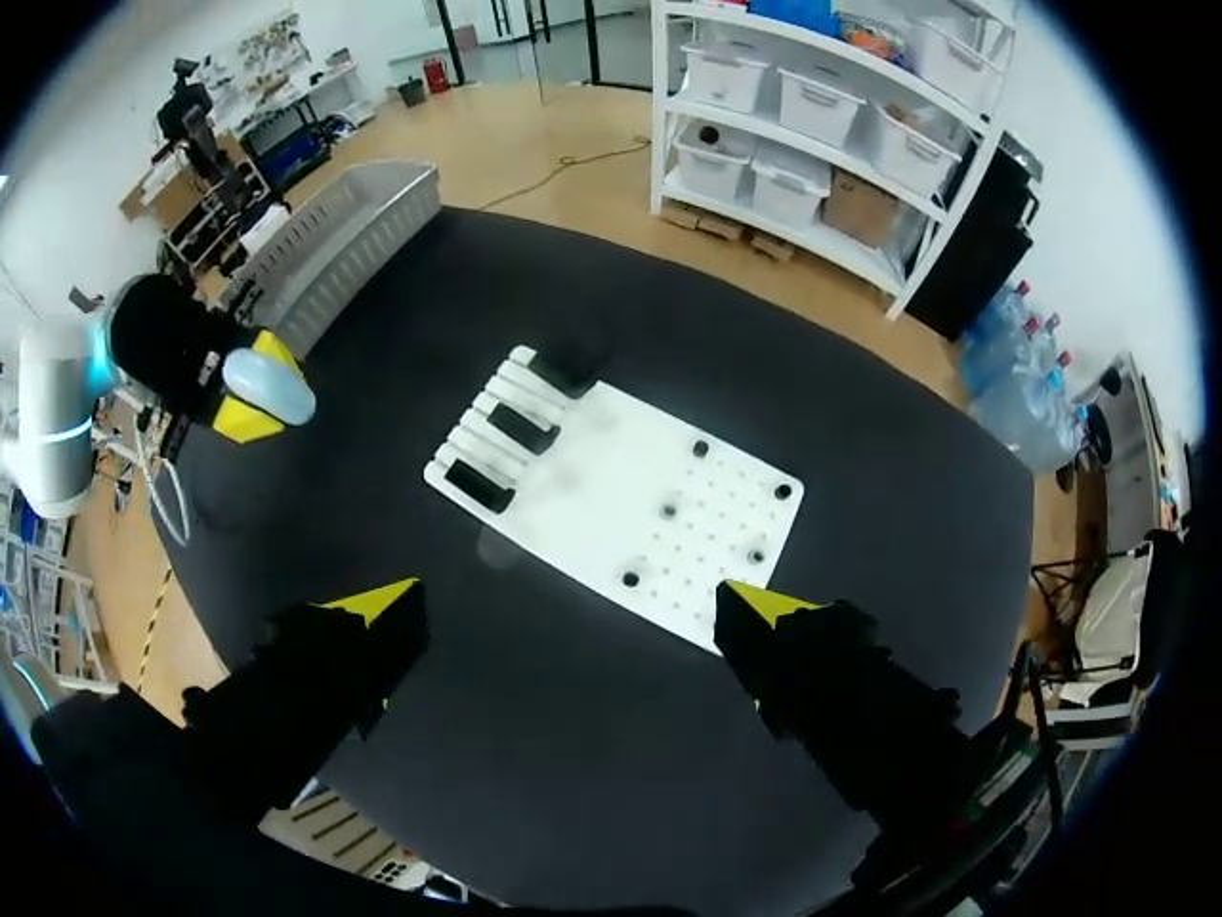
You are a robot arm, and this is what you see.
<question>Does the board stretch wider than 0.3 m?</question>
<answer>Nope</answer>
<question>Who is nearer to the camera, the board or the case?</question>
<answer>Looks like the case.</answer>
